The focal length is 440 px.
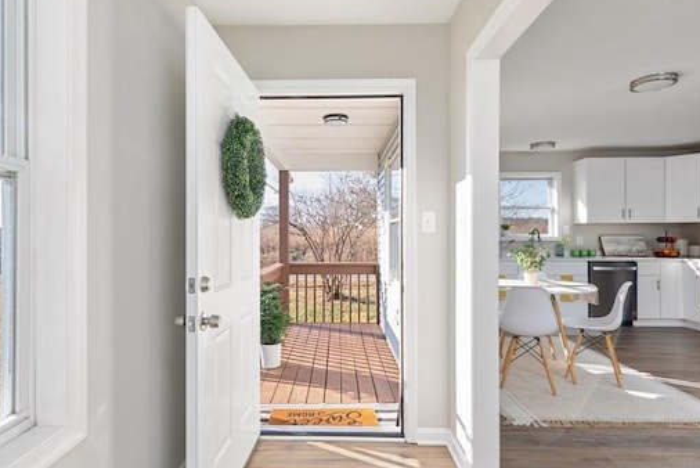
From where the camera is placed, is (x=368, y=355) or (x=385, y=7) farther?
(x=368, y=355)

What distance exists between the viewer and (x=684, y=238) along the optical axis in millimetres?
6704

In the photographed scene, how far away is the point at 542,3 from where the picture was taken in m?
1.66

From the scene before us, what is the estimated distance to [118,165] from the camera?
4.98 ft

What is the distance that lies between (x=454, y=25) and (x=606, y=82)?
6.24 feet

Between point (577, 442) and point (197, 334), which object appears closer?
point (197, 334)

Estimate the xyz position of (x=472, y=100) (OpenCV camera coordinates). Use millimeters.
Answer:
(594, -651, 2180)

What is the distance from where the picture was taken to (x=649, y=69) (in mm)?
3398

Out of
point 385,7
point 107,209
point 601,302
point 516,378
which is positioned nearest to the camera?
point 107,209

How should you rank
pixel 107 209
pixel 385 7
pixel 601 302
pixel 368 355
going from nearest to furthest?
pixel 107 209, pixel 385 7, pixel 368 355, pixel 601 302

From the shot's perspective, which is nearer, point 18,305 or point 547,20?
point 18,305

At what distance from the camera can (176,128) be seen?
2.02m

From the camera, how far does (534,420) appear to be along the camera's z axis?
2992mm

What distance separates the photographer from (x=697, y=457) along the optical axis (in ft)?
8.44

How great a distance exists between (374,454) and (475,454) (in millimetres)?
595

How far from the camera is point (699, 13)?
2560 mm

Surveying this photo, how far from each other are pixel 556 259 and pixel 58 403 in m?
6.05

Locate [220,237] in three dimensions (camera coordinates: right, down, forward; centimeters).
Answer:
(-58, 2, 194)

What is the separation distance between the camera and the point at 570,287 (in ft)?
12.1

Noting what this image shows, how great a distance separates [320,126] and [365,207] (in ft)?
12.4

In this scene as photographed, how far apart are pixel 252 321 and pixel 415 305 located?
948 millimetres

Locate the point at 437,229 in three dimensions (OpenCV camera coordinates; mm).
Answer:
(515, -29, 2629)

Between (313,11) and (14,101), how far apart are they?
171cm
